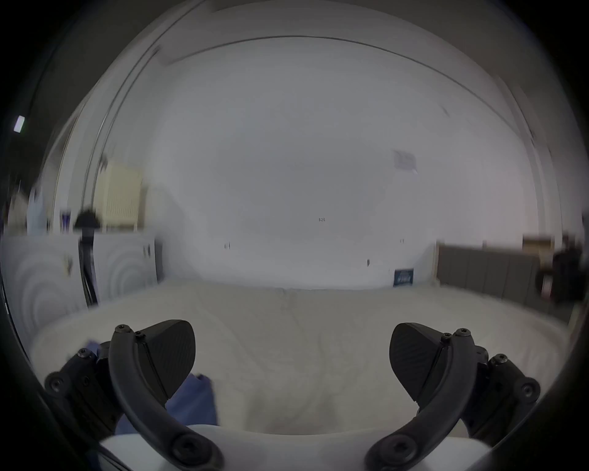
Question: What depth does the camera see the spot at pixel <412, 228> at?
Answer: 1.121m

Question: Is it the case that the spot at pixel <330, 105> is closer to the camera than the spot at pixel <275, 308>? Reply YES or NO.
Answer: NO

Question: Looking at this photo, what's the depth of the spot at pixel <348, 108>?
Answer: 1.114m

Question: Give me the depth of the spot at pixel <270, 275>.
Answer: 1.146m

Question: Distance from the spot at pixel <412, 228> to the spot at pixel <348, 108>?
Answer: 1.071m

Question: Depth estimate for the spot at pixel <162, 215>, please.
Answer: 1.174m

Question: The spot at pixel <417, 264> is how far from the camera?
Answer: 1.120m

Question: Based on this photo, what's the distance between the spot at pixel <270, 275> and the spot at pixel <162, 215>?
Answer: 1.029m

